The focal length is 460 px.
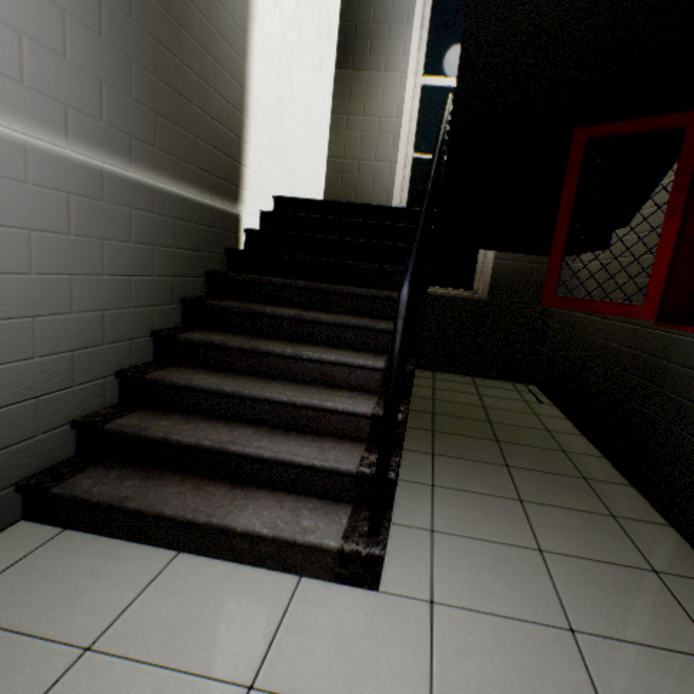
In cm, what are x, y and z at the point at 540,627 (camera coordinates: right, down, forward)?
(69, 100, 154)

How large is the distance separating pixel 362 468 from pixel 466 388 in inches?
139

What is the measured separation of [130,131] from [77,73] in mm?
354

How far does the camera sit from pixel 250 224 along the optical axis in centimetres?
383

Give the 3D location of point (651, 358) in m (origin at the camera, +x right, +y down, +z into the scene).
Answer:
(1.99, 0.08, 2.89)

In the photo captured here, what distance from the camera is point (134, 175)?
93.7 inches

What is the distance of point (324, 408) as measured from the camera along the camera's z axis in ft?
7.22

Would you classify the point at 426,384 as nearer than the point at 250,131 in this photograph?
No

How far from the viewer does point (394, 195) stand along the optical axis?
19.0 feet

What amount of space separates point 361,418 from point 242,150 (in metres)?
2.41

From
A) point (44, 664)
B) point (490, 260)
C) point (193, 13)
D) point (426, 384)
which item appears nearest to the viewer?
point (44, 664)

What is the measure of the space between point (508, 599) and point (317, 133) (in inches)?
200

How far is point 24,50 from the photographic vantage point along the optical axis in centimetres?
174

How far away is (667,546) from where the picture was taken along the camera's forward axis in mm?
2161

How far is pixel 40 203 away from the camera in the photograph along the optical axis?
1.86 metres

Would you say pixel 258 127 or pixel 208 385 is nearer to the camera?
pixel 208 385

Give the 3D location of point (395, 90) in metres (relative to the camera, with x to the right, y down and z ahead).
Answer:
(0.59, -3.04, 5.64)

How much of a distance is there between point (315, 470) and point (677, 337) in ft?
7.47

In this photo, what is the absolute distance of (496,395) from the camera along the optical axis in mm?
4998

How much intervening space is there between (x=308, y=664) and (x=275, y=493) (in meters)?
0.75

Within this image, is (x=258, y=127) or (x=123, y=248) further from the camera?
(x=258, y=127)

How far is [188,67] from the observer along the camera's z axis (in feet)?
8.99

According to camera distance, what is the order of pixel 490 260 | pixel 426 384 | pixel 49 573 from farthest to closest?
1. pixel 490 260
2. pixel 426 384
3. pixel 49 573
